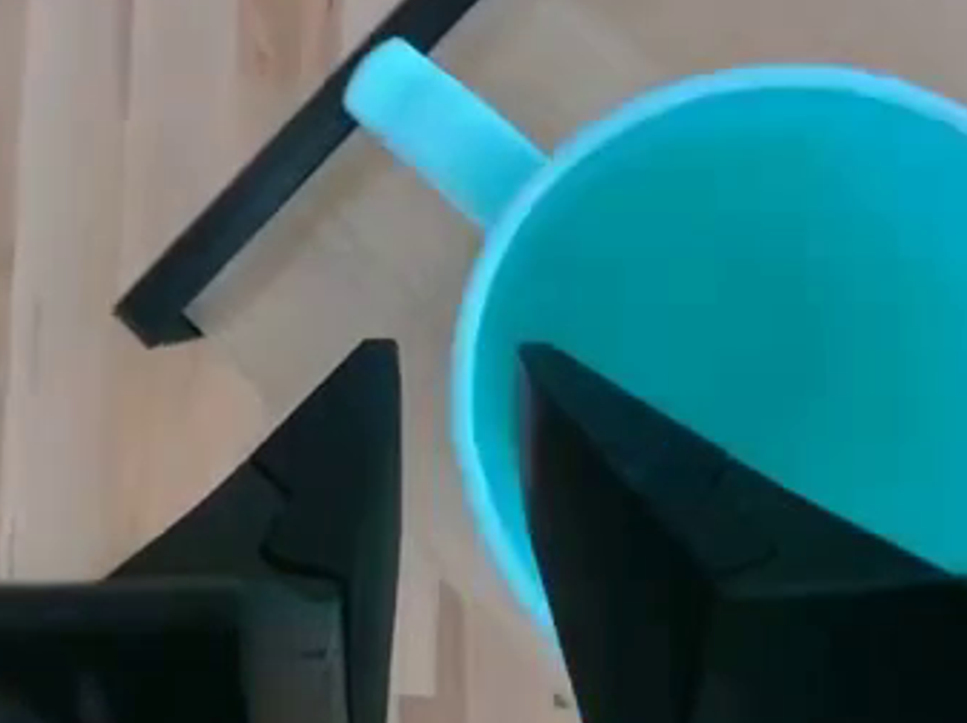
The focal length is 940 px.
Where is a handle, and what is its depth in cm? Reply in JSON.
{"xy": [428, 119], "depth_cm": 13.8}
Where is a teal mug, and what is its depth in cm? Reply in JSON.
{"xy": [893, 262], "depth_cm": 14.7}
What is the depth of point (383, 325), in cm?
21.5
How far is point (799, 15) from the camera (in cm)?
21.0
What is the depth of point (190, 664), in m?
0.035
